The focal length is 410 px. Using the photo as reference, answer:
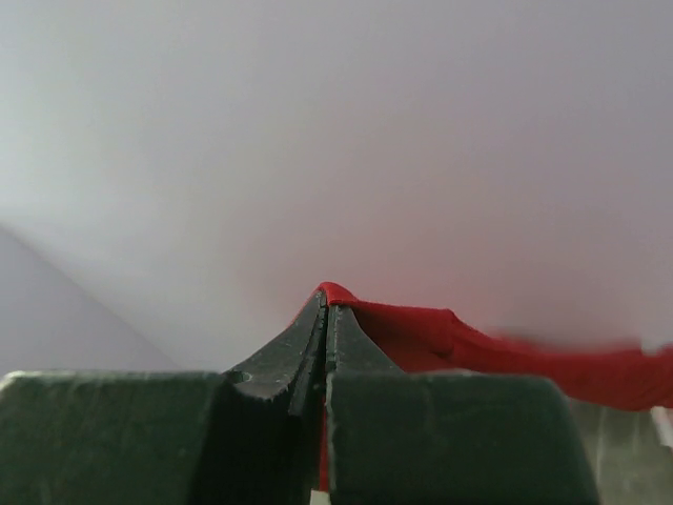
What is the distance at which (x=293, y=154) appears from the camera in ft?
1.745

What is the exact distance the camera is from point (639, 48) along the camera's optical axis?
14.28 inches

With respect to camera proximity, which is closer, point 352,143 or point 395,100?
point 395,100

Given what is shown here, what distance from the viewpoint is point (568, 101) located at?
0.405 metres

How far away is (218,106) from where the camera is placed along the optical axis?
52.0 centimetres

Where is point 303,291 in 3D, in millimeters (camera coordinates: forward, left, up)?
(694, 70, -70)

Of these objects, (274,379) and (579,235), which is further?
(579,235)

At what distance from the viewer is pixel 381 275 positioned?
0.620 meters

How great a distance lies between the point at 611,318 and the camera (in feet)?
1.811

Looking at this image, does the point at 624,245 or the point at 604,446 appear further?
the point at 604,446

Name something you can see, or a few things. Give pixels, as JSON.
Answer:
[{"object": "shirt", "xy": [505, 352]}]

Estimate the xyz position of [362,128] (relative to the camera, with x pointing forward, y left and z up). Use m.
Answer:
(0.485, -0.020, 0.142)

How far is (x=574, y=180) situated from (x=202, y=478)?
50.4 centimetres

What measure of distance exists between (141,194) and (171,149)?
12.0cm

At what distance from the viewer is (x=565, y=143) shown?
0.430 meters

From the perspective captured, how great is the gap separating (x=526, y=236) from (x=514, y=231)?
0.049ft

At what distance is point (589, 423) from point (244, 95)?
0.689 m

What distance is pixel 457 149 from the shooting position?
46.8 centimetres
